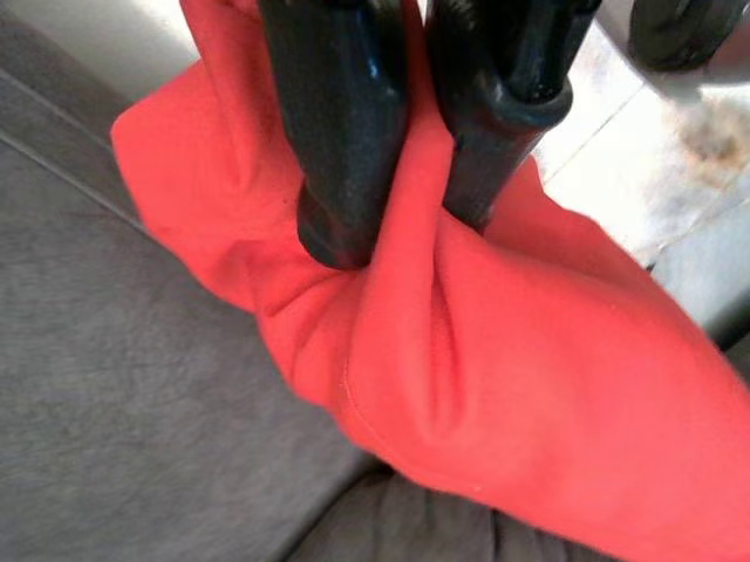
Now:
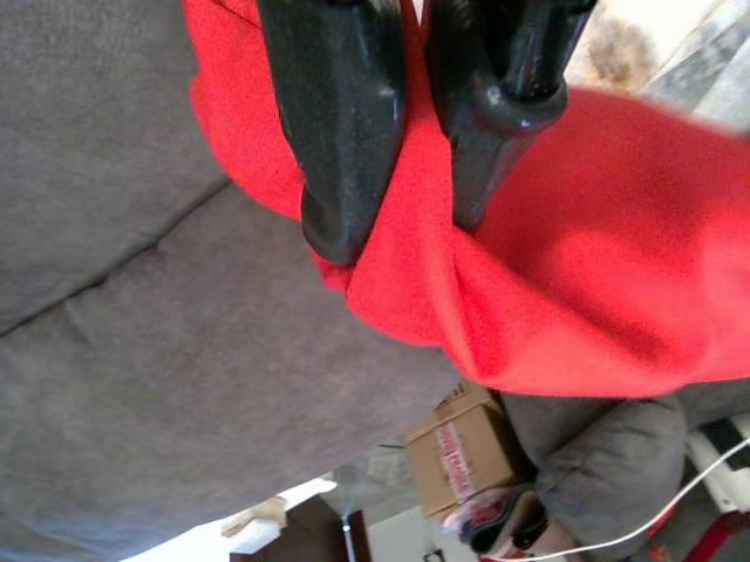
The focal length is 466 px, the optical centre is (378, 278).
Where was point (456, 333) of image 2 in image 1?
moved
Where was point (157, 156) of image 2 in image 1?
[219, 505]
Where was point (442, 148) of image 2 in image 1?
moved
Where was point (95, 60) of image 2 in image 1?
[117, 424]
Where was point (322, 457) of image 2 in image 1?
out of view
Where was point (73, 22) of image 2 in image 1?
[82, 391]
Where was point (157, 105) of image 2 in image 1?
[209, 446]
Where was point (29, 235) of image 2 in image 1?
out of view
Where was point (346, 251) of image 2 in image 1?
on the gripper
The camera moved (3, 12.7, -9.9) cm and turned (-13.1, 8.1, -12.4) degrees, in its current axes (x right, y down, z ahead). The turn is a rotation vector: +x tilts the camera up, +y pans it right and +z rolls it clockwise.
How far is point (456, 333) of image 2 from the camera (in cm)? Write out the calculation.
Match in image 1: it moved, so can't triangulate
Depth by eye ≈ 7.0 cm
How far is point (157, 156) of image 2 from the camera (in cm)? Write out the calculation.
Match in image 1: (219, 505)
Lens distortion: small
With the camera's turn undone = (219, 505) rotated by (13.1, -8.1, 12.4) degrees = (122, 350)
Shift in y = 350 - 156 = 194 px
Pixels from centre = 350 - 278 = 72 px
Depth = (focal length × move down - pixels from centre × move ahead) / shift = (466 × 12.7 - 72 × (-9.9)) / 194 = (5918.2 - (-712.8)) / 194 = 6631 / 194 = 34.2 cm
